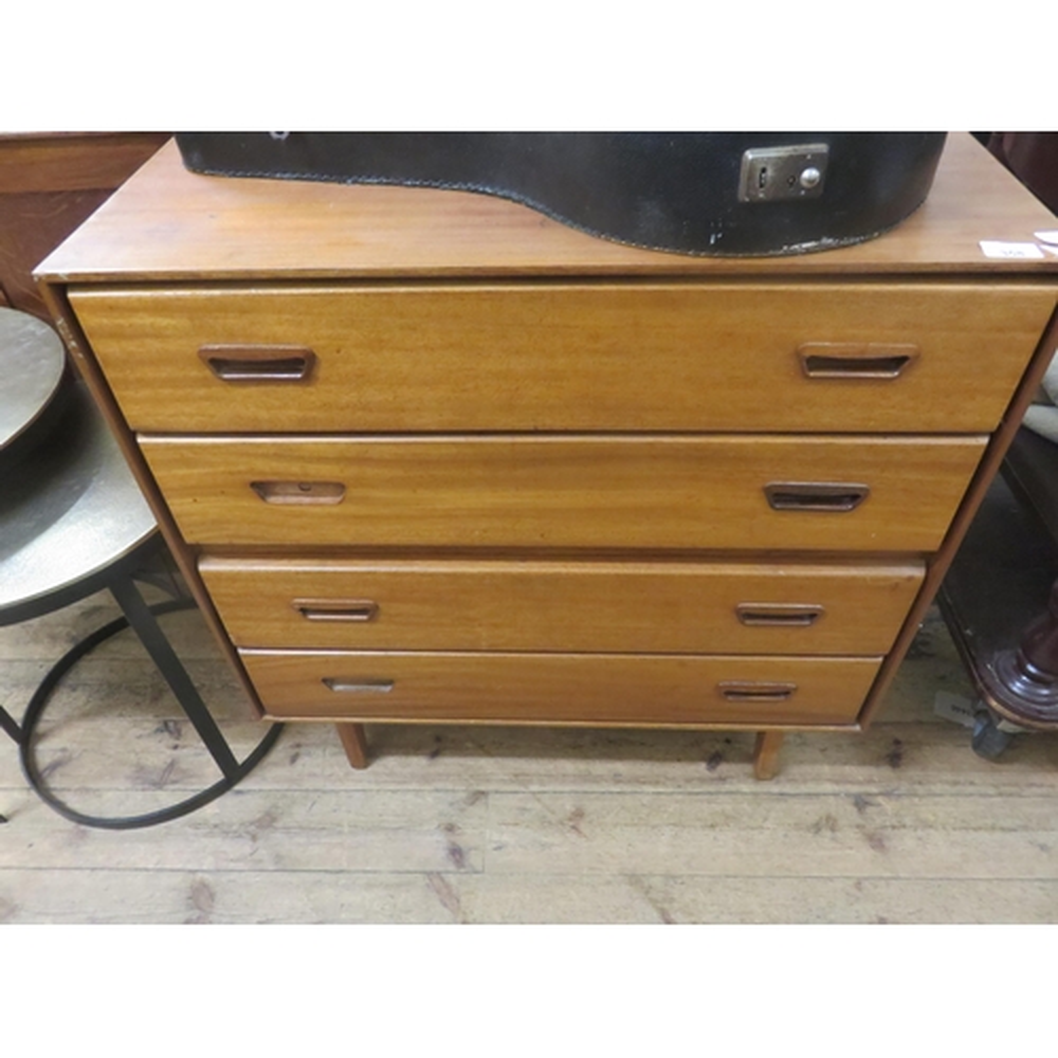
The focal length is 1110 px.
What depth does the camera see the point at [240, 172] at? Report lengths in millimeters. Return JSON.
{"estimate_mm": 992}

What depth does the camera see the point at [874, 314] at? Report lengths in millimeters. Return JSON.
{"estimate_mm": 897}

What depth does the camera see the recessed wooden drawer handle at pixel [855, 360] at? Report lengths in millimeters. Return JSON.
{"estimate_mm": 934}

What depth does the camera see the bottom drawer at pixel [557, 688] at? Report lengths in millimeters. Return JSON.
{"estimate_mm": 1238}

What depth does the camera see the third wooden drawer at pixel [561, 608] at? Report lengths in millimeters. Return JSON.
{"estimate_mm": 1139}

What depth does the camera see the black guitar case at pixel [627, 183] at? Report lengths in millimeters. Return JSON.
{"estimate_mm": 864}

